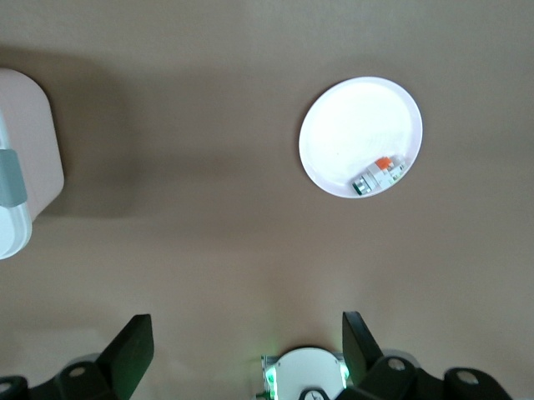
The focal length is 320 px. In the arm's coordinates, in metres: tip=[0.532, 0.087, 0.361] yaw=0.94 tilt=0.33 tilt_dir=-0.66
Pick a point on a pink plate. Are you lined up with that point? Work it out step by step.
Pink plate: at (350, 125)
Going straight down, the gripper lands at: (261, 138)
Gap right in the image: about 0.135 m
Gap up in the image: about 0.020 m
Image right, in the arm's axes = (cos(yaw), sin(yaw)) = (cos(0.94), sin(0.94)) = (0.590, 0.808)
Image up, in the arm's axes = (-sin(yaw), cos(yaw)) = (-0.808, 0.590)
Move = gap right * image right + gap up * image up = 0.135 * (0.590, 0.808) + 0.020 * (-0.808, 0.590) = (0.063, 0.121) m
Target = tip + move = (0.532, 0.087) + (0.063, 0.121) = (0.595, 0.208) m
Distance to move = sqrt(0.063^2 + 0.121^2) = 0.136 m
Lined up (within 0.02 m)? 0.136 >= 0.02, so no
